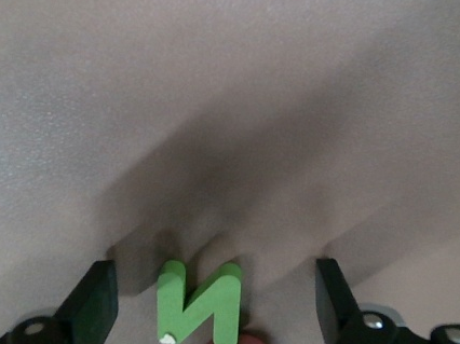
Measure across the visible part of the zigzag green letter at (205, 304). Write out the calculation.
Actual size ≈ 2.9 cm
Edges: (157, 302), (238, 307)
Size in the image = √((238 - 157)² + (307 - 302)²) = 81 px
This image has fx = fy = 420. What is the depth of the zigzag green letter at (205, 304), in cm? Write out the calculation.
Depth = focal length × actual size / size in the image = 420 × 2.9 / 81 = 15.0 cm
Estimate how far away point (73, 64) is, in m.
0.13
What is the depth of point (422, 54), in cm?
13.2
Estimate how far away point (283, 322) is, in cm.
15.9
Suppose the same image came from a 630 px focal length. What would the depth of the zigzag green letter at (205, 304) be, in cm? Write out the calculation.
Depth = focal length × actual size / size in the image = 630 × 2.9 / 81 = 22.6 cm
